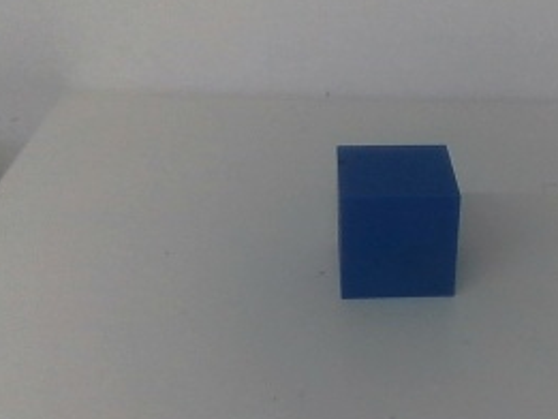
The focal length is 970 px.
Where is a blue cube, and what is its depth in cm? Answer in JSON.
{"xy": [398, 221], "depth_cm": 40.8}
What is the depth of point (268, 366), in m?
0.39
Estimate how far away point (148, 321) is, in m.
0.42
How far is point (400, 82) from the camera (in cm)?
62.0
